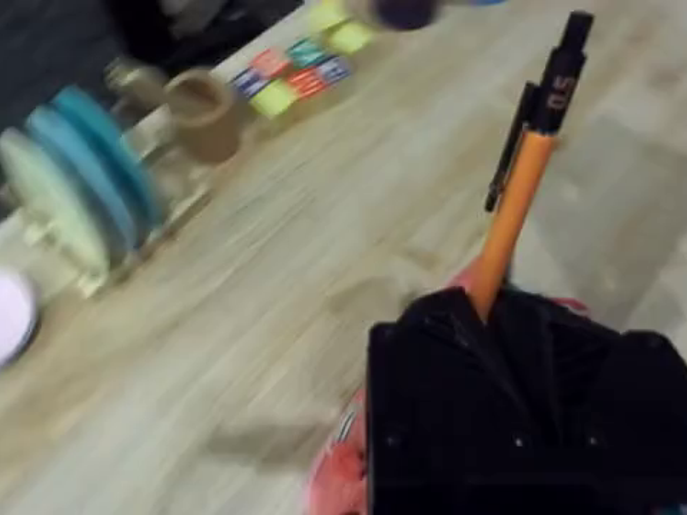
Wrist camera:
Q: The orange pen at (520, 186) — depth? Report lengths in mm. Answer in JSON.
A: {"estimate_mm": 176}
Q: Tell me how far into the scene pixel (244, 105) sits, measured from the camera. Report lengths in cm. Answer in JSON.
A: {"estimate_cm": 49.5}
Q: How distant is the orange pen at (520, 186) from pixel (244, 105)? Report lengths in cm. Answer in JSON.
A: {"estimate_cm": 37.4}
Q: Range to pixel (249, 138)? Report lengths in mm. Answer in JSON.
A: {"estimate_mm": 495}
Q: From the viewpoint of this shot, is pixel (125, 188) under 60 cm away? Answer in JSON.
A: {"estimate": true}
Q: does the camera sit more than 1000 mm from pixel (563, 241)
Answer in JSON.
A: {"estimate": false}
